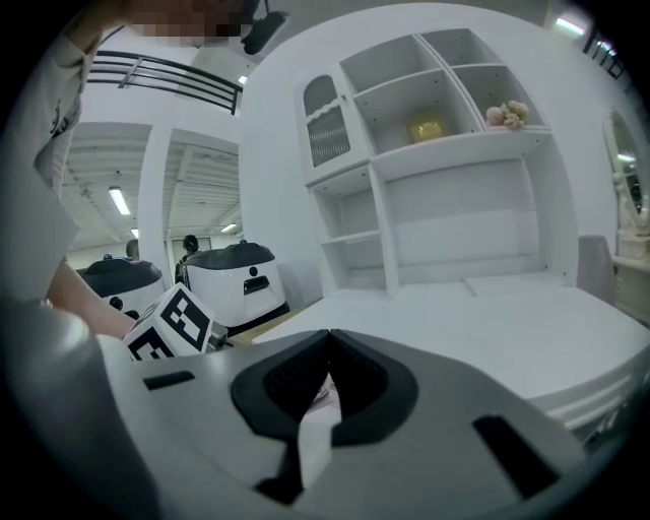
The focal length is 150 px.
(1) Pixel (442, 144) is how far from the camera? A rough figure will do.
Solution: Depth: 35 centimeters.
(2) I need the actual distance from pixel (420, 235) to pixel (442, 144), not the on-screen one. A rough figure will do.
Solution: I'd say 38 centimeters.
(3) Work out how far pixel (348, 288) is from the camera's viewpoint. A rough figure will do.
Solution: Approximately 74 centimeters.
(4) Report the depth value at pixel (420, 235). A rough figure will do.
Solution: About 63 centimeters from the camera.
(5) Given pixel (295, 264) and pixel (377, 201), return the one farther from the camera.
Solution: The farther one is pixel (295, 264).
